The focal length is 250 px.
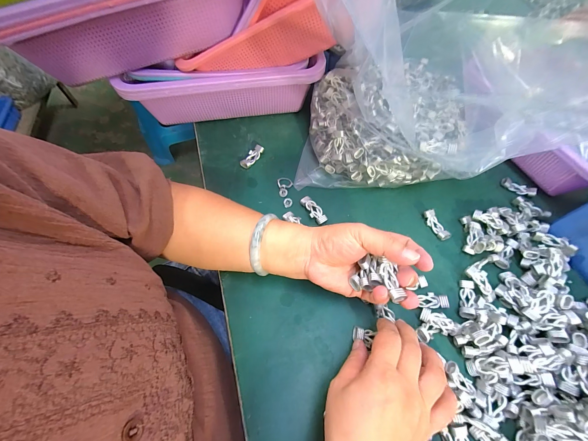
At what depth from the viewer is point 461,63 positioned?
15.70 inches

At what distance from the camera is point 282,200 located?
35.5 cm

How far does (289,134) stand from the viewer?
0.417 meters

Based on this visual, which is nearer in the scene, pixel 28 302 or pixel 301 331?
pixel 28 302

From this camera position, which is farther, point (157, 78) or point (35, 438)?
point (157, 78)

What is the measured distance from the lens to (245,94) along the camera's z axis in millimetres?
365

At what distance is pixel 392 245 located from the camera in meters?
0.209

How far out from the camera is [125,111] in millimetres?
1498

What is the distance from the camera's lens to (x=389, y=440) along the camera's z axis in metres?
0.176

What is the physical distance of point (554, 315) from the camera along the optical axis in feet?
0.856

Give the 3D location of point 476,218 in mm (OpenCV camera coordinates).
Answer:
(250, -3, 339)

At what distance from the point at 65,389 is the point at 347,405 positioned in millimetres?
184

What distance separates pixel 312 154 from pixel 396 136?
131 mm

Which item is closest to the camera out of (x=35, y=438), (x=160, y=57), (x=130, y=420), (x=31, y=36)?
(x=35, y=438)

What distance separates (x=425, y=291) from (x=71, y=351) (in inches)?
12.79

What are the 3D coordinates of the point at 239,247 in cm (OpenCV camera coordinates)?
(-5.7, 2.8, 26.0)

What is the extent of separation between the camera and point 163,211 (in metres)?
0.256

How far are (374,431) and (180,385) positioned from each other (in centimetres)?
14.7

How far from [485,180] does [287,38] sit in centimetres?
35.2

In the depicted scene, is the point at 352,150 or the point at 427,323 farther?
the point at 352,150

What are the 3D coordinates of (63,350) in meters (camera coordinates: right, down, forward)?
(-0.129, 0.073, 0.138)

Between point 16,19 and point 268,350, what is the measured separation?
409mm

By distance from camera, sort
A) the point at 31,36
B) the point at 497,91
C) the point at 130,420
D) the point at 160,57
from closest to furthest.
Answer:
the point at 130,420 → the point at 31,36 → the point at 160,57 → the point at 497,91
